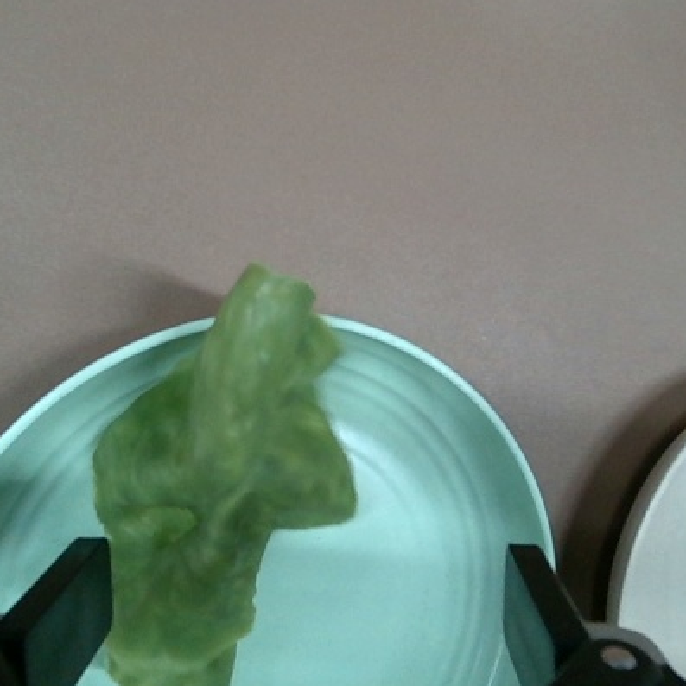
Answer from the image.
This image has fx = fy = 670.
**Question:** What forward distance along the approach axis separates the fingertips from the mint plate at x=432, y=590?
**Answer:** 2.7 inches.

**Question:** Gripper-to-wrinkly green lettuce at x=216, y=496 alignment offset, please.
**Answer:** 1.0 inches left, then 0.6 inches up.

**Question:** From the tips of the fingers, how far forward along the approach axis is the wrinkly green lettuce at x=216, y=496?
**Answer:** 0.4 inches.

